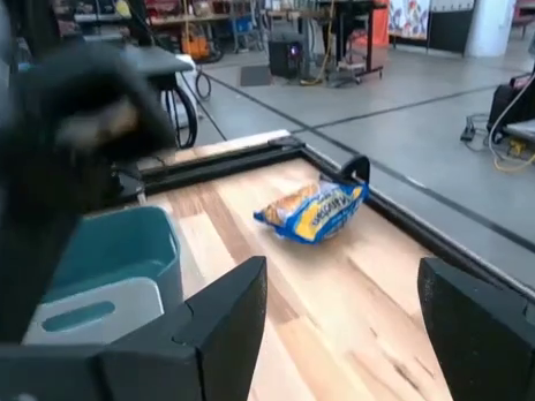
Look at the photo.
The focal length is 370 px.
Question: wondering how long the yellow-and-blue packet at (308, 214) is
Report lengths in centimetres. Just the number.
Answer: 14.8

